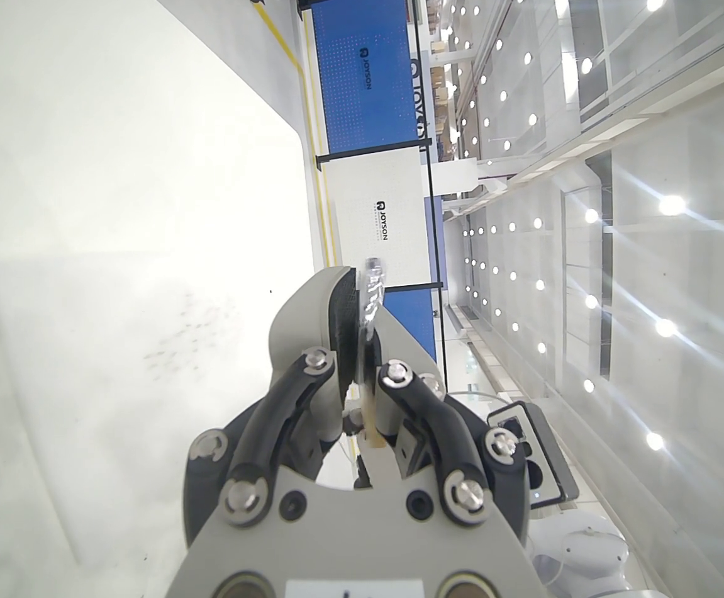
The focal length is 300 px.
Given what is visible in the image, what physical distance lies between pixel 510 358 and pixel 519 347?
0.32 m

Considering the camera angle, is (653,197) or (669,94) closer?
(669,94)

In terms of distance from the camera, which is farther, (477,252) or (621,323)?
(477,252)

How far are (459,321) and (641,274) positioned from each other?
142.21 inches

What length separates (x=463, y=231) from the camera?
690.0 centimetres

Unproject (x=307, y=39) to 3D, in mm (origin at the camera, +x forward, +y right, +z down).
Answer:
(2580, -488, -2319)

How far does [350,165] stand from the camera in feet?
9.23

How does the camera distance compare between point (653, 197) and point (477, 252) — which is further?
point (477, 252)

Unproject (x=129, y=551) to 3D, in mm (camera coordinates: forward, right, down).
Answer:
(215, -179, 194)

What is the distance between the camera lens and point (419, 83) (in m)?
2.53

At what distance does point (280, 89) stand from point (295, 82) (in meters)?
0.42

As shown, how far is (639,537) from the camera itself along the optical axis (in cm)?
373.8

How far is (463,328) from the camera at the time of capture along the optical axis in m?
6.85

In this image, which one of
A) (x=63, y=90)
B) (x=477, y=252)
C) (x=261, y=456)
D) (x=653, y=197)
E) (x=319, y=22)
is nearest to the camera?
(x=261, y=456)

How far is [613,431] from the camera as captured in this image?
4.22 meters

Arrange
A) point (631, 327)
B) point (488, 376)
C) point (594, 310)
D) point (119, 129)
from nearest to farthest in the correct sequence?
1. point (119, 129)
2. point (631, 327)
3. point (594, 310)
4. point (488, 376)

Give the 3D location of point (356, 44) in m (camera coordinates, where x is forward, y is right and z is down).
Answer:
(2.522, -0.046, -2.222)

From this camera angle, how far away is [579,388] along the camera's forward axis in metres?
4.80

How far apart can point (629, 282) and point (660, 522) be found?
3165 mm

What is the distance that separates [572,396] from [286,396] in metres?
6.27

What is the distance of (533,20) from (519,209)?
3.05 meters

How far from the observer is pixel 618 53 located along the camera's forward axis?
3.24 m

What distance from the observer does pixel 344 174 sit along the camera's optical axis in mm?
2842
